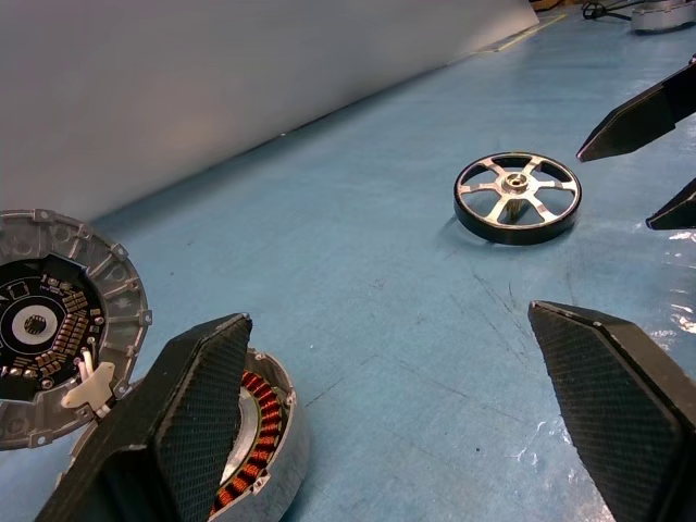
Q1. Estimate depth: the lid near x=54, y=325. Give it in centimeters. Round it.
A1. 15

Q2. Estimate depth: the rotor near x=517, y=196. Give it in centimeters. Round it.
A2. 28

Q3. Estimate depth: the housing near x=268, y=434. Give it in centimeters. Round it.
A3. 16

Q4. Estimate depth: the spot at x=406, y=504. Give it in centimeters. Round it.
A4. 16

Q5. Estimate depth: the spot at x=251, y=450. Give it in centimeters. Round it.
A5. 15

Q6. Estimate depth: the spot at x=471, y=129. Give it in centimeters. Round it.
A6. 48

